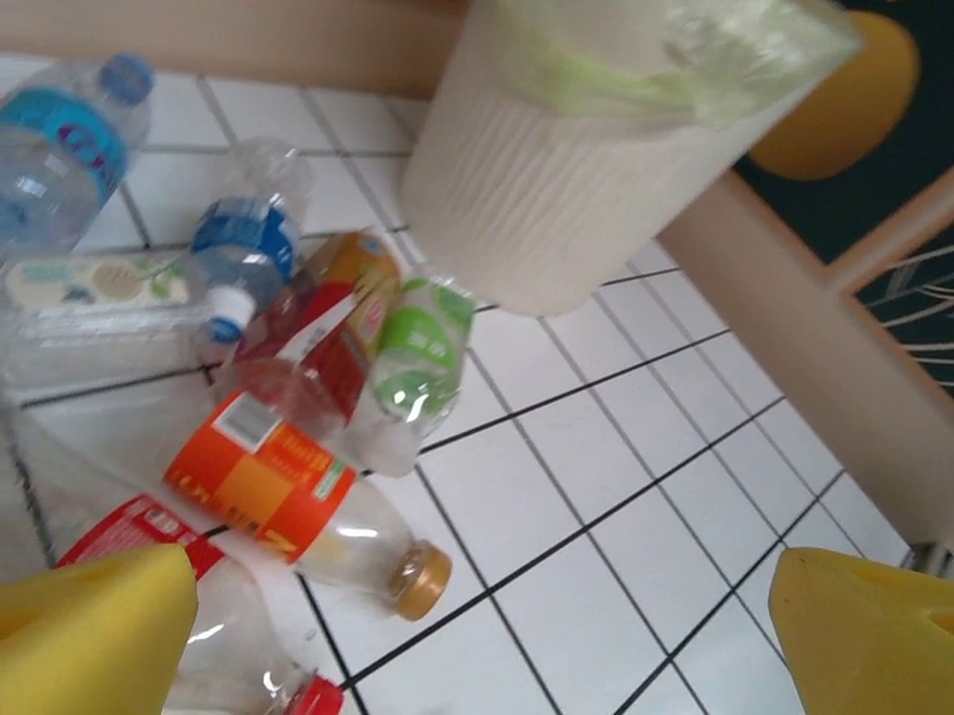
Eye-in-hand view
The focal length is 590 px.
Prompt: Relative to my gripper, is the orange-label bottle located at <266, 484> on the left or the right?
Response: left

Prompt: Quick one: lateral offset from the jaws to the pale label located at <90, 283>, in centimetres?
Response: 20 centimetres left

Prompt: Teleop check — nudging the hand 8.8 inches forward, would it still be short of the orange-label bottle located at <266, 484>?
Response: no

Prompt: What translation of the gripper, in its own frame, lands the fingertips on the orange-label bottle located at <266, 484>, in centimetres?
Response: 10 centimetres left, 10 centimetres down, 15 centimetres forward

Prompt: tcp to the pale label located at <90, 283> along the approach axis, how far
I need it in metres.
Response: approximately 0.21 metres

